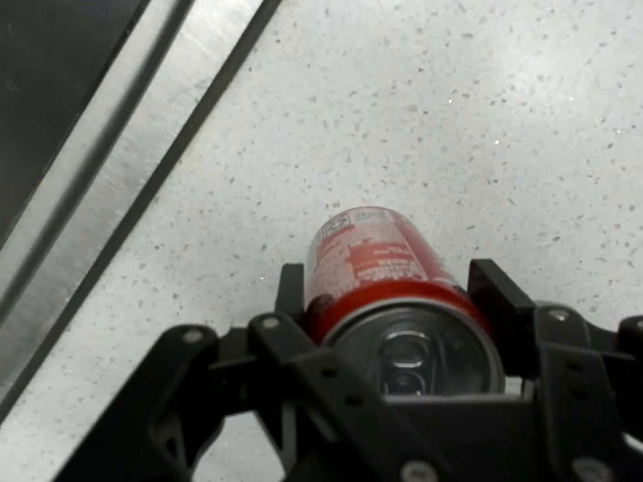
Operator: Is it more than 10 cm from the camera to the can at <373, 254>? Answer yes or no.
Robot: yes
Operator: At what distance from the camera does the spot at pixel <588, 200> appear?
Robot: 23.7 cm
Operator: Taking depth into account, what's the distance between the can at <373, 254> and the spot at pixel <526, 432>?
Robot: 8.3 cm
